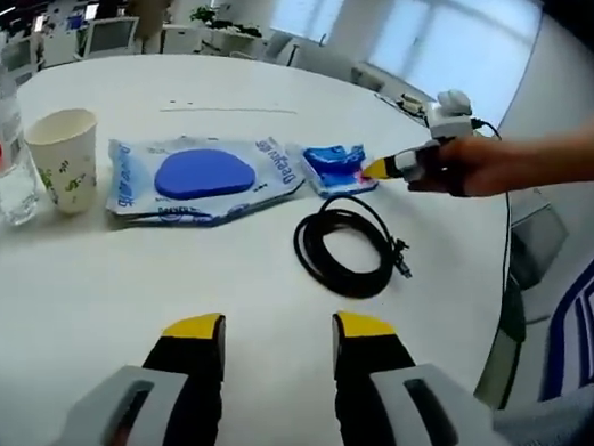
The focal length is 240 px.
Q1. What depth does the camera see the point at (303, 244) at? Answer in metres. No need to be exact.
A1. 0.22

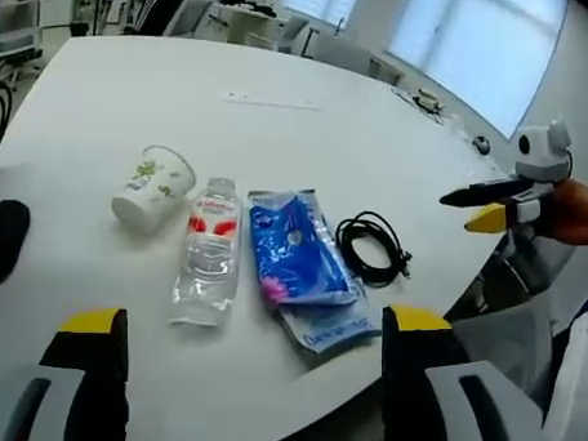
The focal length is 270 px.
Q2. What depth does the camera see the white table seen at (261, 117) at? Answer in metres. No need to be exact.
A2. 0.53

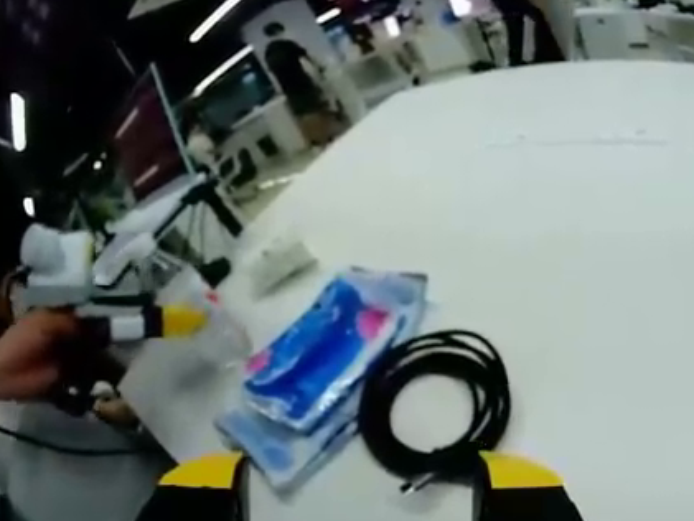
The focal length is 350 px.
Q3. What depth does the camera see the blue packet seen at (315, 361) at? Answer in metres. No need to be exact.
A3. 0.28

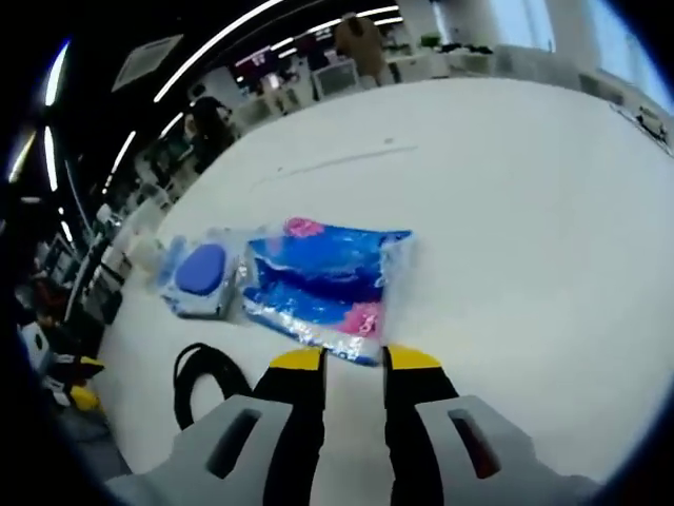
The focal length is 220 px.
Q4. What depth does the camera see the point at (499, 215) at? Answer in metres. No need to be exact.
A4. 0.16

